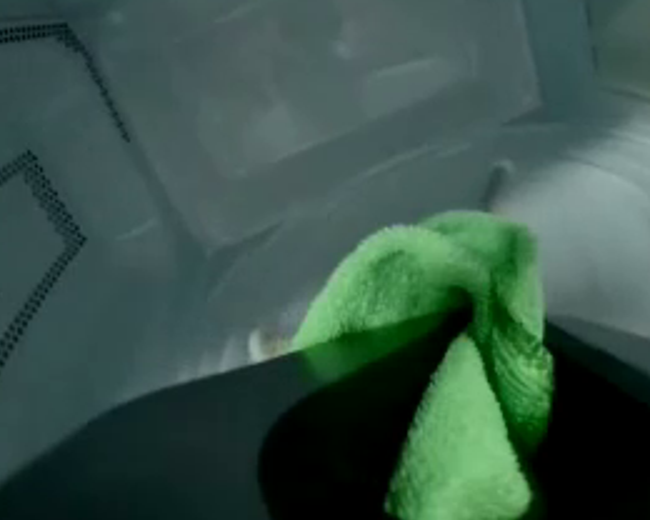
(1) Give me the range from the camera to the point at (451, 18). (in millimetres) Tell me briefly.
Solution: 216 mm from the camera.
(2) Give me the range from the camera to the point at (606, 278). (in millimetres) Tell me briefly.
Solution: 129 mm from the camera.
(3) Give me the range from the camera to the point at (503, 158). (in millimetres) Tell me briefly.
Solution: 214 mm from the camera.
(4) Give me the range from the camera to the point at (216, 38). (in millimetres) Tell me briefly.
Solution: 218 mm from the camera.
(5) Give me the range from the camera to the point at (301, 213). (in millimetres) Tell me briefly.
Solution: 283 mm from the camera.
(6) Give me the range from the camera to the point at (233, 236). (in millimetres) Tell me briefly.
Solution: 295 mm from the camera.
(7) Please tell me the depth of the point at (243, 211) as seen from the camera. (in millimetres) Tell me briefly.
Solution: Roughly 287 mm from the viewpoint.
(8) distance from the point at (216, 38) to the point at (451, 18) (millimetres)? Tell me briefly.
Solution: ~158 mm
